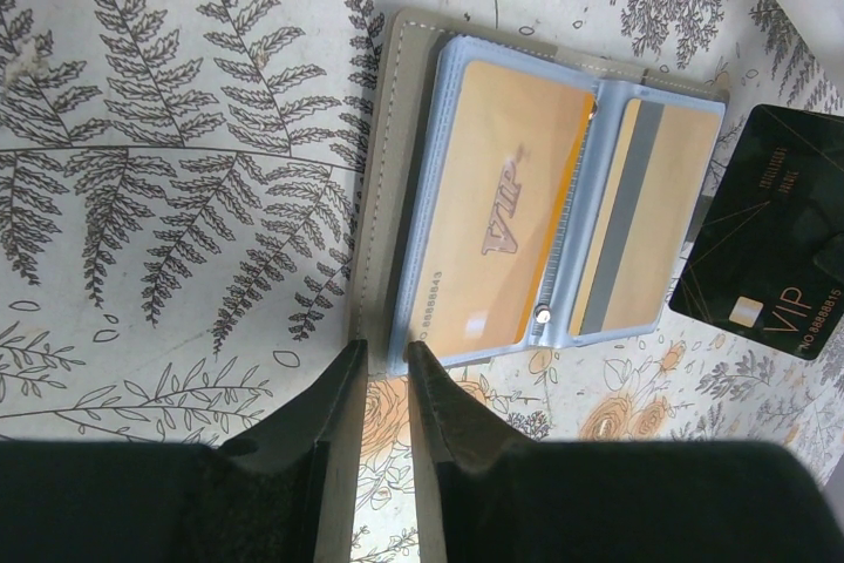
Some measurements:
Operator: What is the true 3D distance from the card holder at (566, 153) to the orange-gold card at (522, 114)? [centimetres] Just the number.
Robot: 2.5
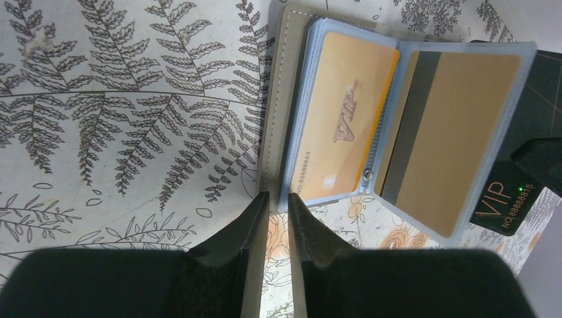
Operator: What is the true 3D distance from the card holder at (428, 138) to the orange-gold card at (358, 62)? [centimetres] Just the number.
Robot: 5.2
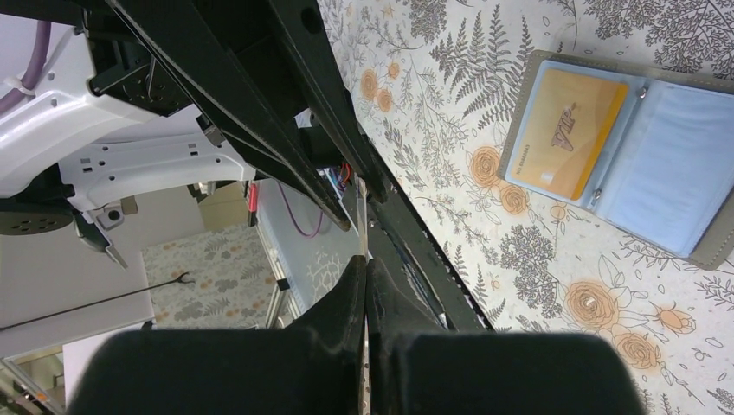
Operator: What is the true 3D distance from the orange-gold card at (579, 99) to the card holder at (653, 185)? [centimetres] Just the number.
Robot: 7.3
